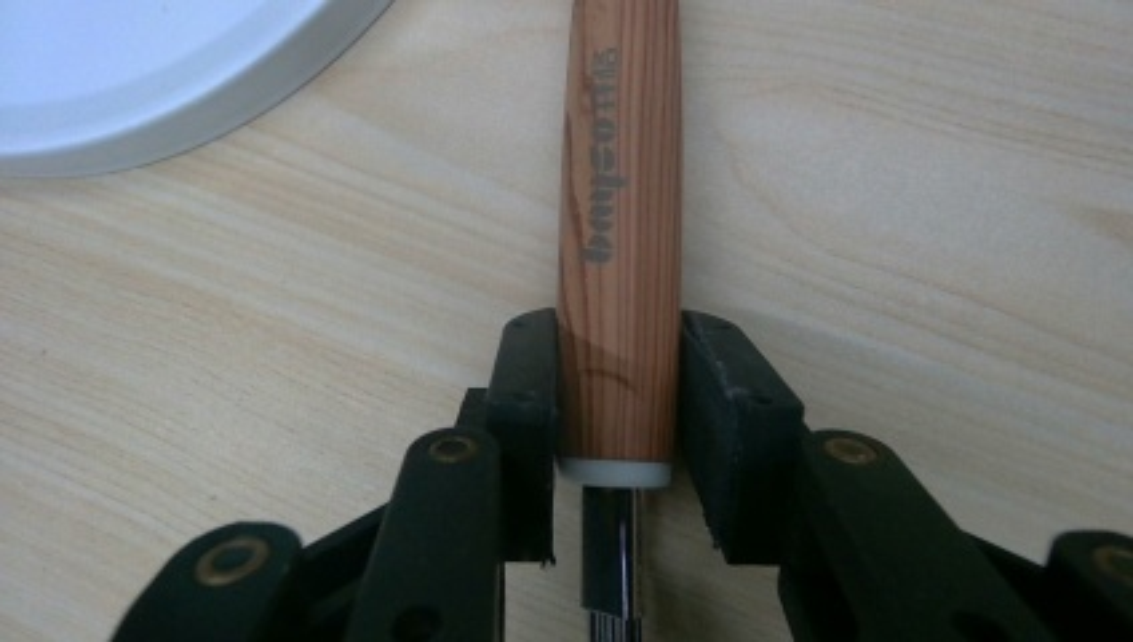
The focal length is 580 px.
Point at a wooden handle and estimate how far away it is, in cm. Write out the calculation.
Location: (618, 226)
Endpoints: (562, 243), (680, 243)
Size in the image = 680 - 562 = 118 px
True size ≈ 1.8 cm
Depth = focal length × true size / size in the image = 580 × 1.8 / 118 = 8.8 cm
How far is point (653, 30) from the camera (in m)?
0.09
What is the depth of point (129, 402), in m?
0.13
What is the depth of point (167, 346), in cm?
12.9
